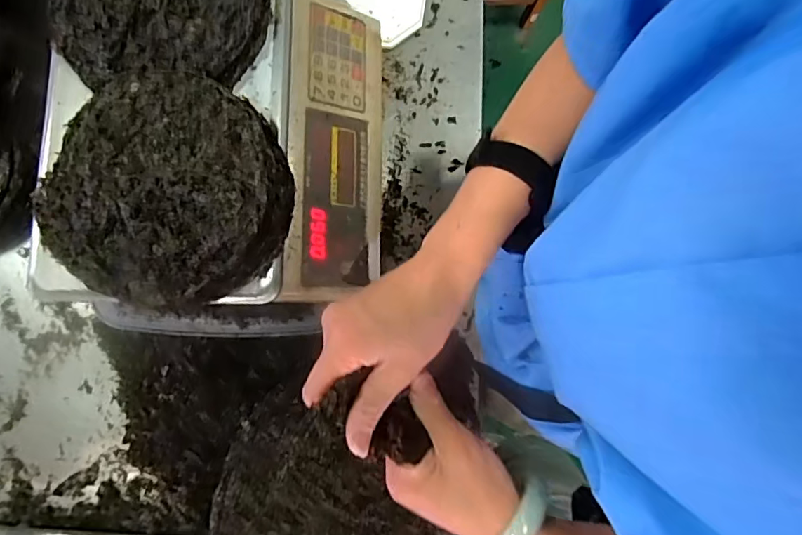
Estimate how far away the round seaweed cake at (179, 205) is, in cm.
45.8
